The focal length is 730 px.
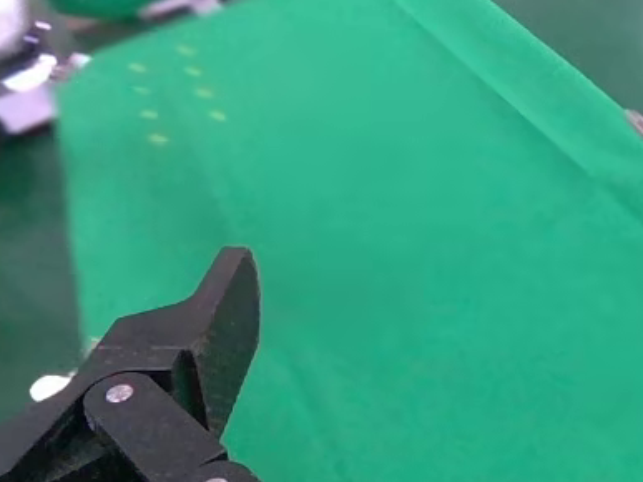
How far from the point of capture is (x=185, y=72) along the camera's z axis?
98.7cm

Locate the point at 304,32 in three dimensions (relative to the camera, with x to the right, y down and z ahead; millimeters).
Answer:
(-19, -277, 971)

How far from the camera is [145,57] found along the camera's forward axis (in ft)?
3.430

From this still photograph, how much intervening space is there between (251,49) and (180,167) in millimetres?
226

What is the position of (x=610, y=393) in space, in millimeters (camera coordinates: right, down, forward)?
(207, 110, 496)

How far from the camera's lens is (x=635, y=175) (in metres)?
0.619

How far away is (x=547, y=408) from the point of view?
50.7 cm

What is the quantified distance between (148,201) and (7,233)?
118.8 centimetres

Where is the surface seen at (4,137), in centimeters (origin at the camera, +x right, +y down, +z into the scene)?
(-84.2, -28.2, 210.9)

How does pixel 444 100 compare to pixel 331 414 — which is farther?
pixel 444 100

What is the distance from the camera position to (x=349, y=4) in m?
0.989

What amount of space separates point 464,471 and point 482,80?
1.480ft

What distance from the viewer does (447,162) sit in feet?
2.349

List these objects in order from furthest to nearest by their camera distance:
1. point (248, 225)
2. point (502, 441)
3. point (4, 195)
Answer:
1. point (4, 195)
2. point (248, 225)
3. point (502, 441)

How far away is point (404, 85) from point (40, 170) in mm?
1428

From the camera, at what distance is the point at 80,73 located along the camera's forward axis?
3.504 ft

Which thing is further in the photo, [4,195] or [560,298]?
[4,195]

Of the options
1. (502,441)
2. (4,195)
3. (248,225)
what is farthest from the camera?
(4,195)

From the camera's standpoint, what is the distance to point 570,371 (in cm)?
52.0

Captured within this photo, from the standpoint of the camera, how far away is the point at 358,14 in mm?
963

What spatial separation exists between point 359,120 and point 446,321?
30.1cm

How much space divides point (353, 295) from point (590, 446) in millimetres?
245
